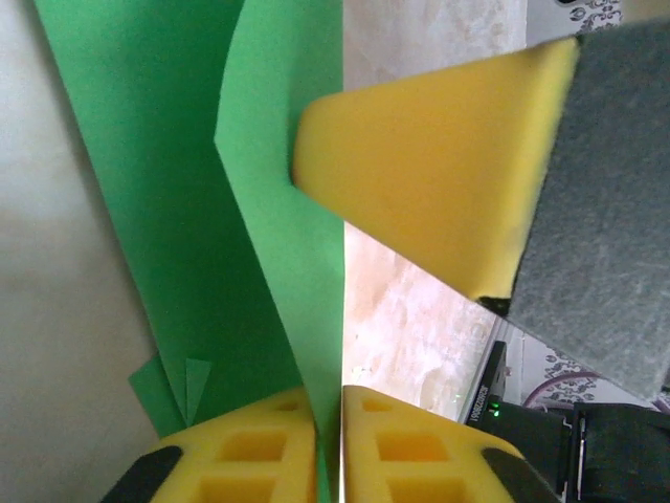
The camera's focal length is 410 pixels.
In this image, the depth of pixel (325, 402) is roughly 7.7 centimetres.
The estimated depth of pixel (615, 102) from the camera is 4.6 centimetres.
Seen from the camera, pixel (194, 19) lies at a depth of 6.7 centimetres.
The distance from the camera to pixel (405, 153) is 5.7 centimetres.
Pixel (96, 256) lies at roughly 6.6 centimetres from the camera.
